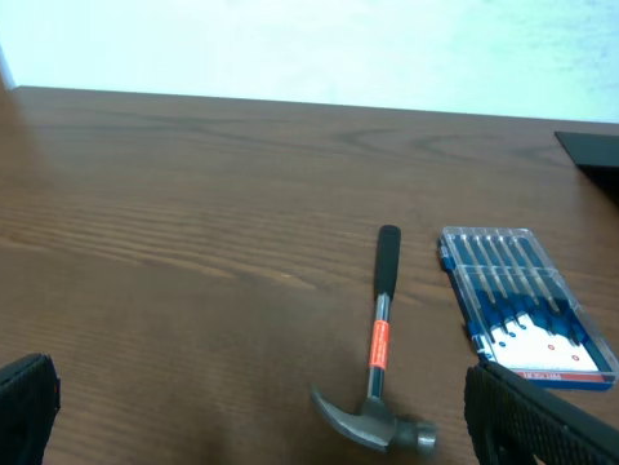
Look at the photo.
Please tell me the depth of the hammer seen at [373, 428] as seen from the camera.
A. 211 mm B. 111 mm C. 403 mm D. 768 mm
A. 211 mm
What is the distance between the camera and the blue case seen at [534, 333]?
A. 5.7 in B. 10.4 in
B. 10.4 in
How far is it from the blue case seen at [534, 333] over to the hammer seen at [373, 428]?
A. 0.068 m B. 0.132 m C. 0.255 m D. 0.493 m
B. 0.132 m
